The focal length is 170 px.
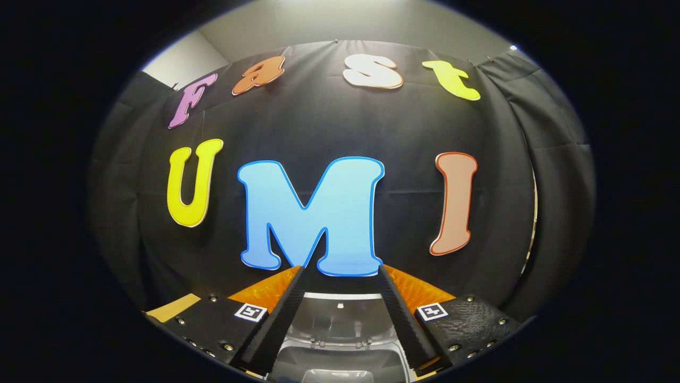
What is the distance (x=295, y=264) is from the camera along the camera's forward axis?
34.0cm

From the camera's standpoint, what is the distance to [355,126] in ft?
1.194

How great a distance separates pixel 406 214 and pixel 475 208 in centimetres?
21.8

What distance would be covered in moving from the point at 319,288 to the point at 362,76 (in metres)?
0.668

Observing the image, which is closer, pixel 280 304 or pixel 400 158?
pixel 280 304

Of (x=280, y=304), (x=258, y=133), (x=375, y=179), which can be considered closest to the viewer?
(x=280, y=304)

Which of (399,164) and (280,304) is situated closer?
(280,304)

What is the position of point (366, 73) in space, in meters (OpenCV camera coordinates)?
(0.078, -0.436, 0.390)

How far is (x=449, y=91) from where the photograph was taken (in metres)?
0.371

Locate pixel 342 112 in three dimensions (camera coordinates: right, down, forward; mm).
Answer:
(3, -234, 370)

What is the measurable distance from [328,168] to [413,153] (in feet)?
0.645

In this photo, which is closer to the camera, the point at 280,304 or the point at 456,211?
the point at 280,304

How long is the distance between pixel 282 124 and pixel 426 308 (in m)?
0.454

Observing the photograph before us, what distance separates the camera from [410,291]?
95 millimetres

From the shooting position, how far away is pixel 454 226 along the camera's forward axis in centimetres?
34.4

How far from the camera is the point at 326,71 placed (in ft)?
1.275

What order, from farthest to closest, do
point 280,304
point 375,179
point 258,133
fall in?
point 258,133
point 375,179
point 280,304

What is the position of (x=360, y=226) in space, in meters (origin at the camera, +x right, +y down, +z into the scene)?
(0.037, 0.068, 0.333)

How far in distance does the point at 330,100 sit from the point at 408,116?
20.7 centimetres

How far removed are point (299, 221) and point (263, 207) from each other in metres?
0.092

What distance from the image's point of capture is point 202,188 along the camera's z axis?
35.0 centimetres

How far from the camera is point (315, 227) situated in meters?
0.336

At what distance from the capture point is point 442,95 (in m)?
0.371
